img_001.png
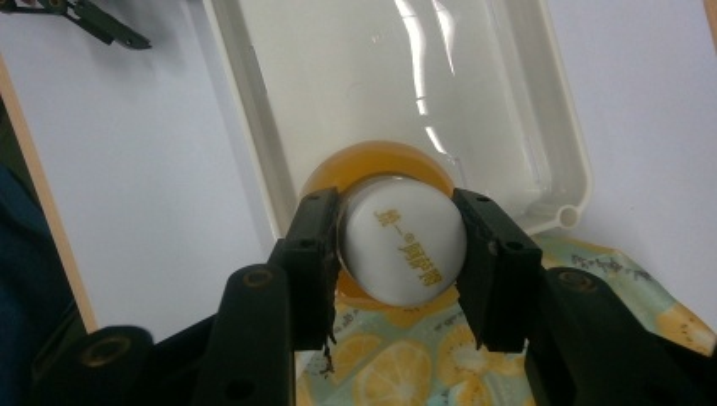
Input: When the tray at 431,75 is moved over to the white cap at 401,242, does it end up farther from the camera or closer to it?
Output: closer
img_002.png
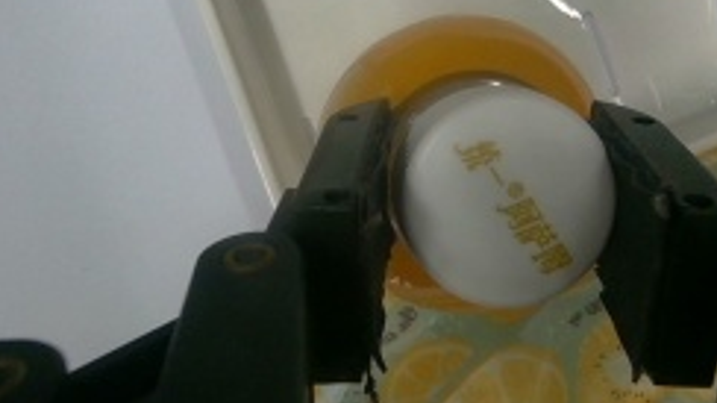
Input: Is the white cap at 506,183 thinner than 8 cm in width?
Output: yes
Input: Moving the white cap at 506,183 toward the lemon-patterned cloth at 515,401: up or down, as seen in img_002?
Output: down
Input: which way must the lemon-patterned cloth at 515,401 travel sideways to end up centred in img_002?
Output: left
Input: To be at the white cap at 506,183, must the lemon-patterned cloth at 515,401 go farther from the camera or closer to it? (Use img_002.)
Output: closer
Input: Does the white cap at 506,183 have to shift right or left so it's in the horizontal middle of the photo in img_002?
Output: left
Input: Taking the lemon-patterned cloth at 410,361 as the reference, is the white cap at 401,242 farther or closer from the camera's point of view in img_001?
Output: closer
